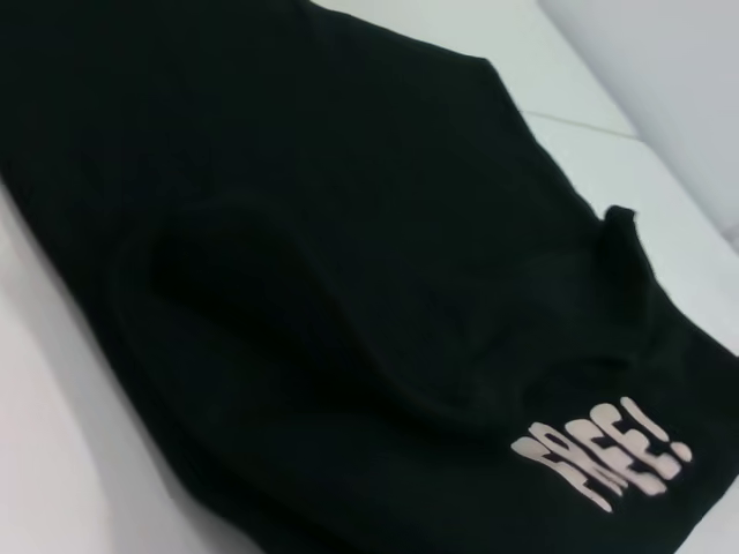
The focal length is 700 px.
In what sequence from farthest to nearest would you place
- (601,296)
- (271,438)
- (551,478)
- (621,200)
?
(621,200) → (601,296) → (551,478) → (271,438)

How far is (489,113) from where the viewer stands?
584 mm

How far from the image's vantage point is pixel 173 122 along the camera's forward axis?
343 mm

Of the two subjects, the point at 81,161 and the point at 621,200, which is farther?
the point at 621,200

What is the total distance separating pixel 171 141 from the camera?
334mm

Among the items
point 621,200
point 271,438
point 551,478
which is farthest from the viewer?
point 621,200

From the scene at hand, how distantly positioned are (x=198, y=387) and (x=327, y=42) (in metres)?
0.313

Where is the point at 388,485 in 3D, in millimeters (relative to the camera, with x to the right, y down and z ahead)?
(11, 79, 274)

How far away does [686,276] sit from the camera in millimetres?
674

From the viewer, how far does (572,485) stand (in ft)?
1.142

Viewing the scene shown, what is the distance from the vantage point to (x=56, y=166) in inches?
11.14

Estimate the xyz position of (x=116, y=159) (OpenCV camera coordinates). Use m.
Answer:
(-0.105, -0.052, 0.304)

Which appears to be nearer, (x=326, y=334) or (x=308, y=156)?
(x=326, y=334)

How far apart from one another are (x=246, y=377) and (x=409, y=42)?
39.5cm

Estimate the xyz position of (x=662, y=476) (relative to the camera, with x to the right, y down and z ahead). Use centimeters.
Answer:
(17.0, 11.0, 40.2)

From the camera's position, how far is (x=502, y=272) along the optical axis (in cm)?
44.3

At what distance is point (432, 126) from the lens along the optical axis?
1.675ft

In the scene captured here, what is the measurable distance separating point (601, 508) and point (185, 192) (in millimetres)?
252

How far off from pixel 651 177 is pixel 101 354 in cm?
72.3

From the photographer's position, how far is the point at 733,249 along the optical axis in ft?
2.783

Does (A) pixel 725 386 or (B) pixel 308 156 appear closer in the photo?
(B) pixel 308 156

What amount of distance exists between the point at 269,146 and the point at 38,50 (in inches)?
4.63
